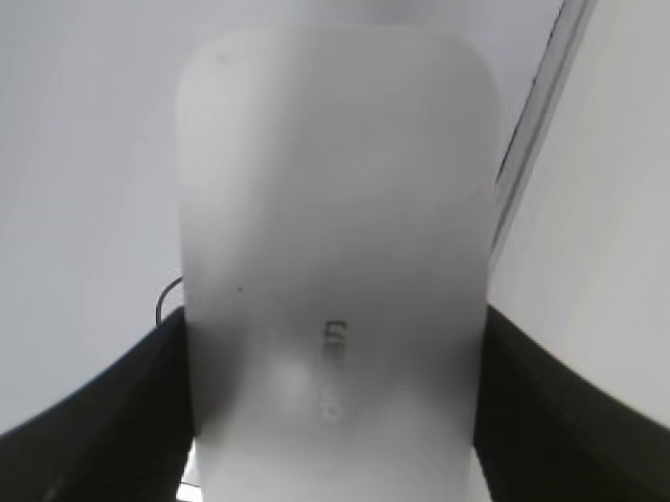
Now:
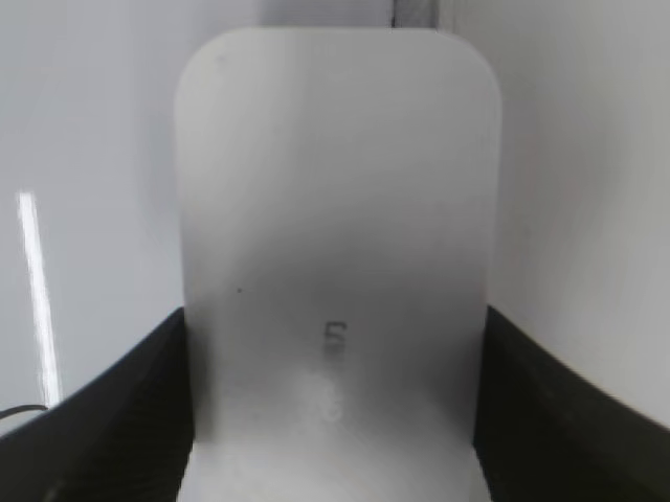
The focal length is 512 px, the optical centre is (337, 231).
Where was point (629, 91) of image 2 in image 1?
[612, 201]
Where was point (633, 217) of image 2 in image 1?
[596, 263]
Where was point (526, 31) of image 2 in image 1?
[575, 156]
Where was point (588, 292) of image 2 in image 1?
[564, 295]
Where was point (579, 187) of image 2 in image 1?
[576, 240]
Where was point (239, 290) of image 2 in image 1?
moved
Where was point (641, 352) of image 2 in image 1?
[579, 335]
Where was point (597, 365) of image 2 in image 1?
[556, 336]
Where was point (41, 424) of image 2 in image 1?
on the gripper
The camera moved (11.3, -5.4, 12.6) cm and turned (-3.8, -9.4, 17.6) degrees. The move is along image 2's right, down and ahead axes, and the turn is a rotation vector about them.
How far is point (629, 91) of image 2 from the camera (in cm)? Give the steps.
Same point in image 1: (612, 201)
Lens distortion: small
Without the rotation = (612, 201) rotated by (3.8, 9.4, -17.6) degrees = (704, 56)
Disparity in x = 704 - 629 = 75 px
Pixels from centre = 704 - 337 = 367 px
Depth = (focal length × move right - pixels from centre × move ahead) / disparity = (512 × 11.3 - 367 × 12.6) / 75 = (5785.6 - 4624.2) / 75 = 1161.4 / 75 = 15.5 cm
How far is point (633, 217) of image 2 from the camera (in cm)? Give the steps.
Same point in image 1: (596, 263)
Lens distortion: small
Without the rotation = (596, 263) rotated by (3.8, 9.4, -17.6) degrees = (704, 129)
Disparity in y = 129 - 217 = -88 px
Pixels from centre = 129 - 231 = -102 px
Depth = (focal length × move down - pixels from centre × move ahead) / disparity = (512 × (-5.4) - (-102) × 12.6) / (-88) = (-2764.8 - (-1285.2)) / (-88) = -1479.6 / (-88) = 16.8 cm
